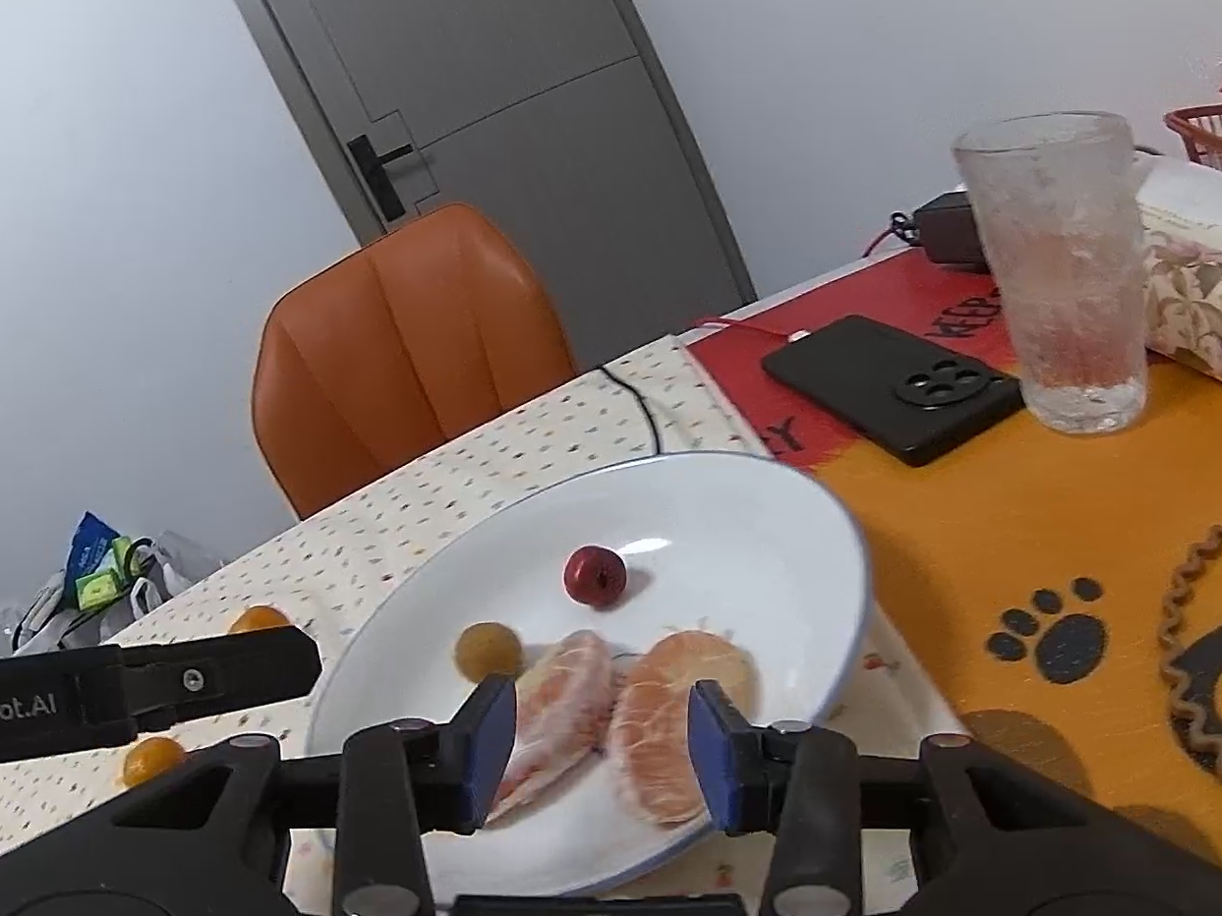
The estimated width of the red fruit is 2.5cm.
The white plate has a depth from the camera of 27.5cm.
